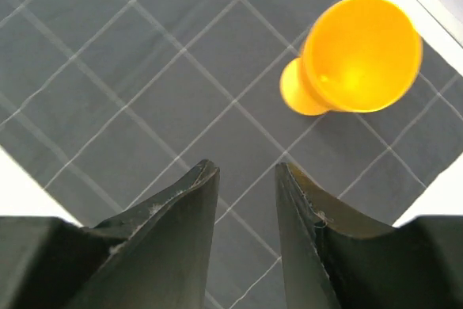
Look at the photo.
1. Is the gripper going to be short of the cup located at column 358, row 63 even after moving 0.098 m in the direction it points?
Yes.
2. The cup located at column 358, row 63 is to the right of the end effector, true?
Yes.
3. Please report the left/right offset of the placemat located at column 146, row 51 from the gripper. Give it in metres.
0.124 m left.
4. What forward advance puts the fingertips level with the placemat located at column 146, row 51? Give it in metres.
0.229 m.
